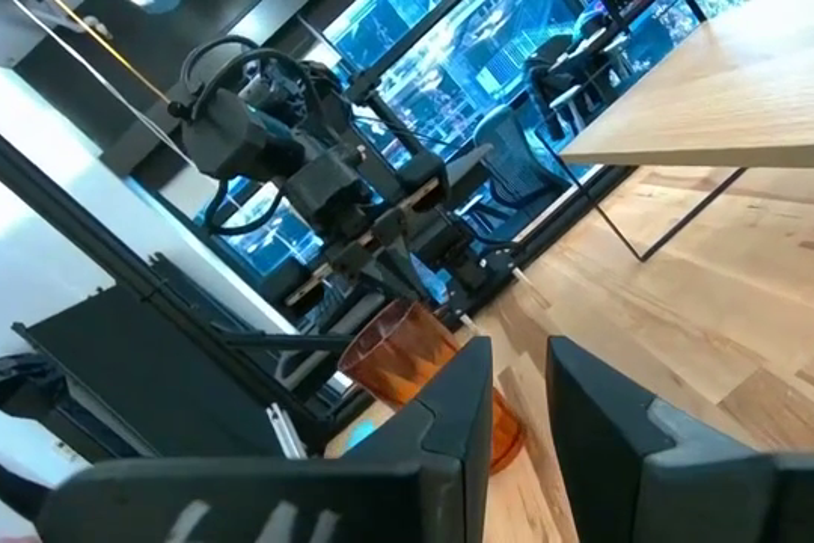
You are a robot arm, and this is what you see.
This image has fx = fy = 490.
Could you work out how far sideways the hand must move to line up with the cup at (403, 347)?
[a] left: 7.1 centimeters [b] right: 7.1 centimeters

a

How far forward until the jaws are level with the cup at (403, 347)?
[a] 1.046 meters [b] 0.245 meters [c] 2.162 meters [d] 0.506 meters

b

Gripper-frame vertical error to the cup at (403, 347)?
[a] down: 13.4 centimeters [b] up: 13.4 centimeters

a

